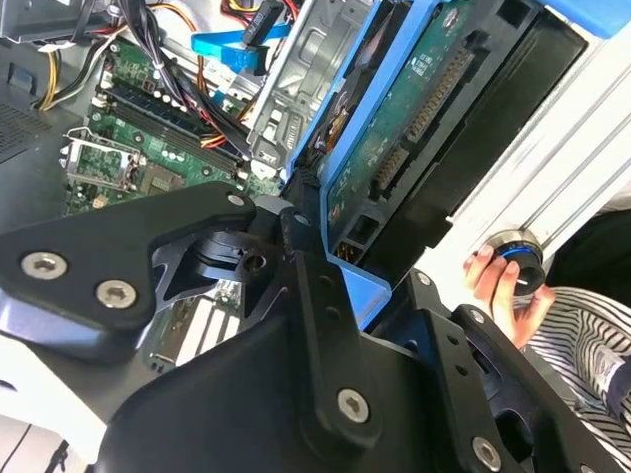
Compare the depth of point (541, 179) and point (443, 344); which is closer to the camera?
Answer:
point (443, 344)
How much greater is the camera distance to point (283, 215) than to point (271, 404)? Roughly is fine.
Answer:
2in
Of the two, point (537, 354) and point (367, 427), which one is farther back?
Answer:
point (537, 354)
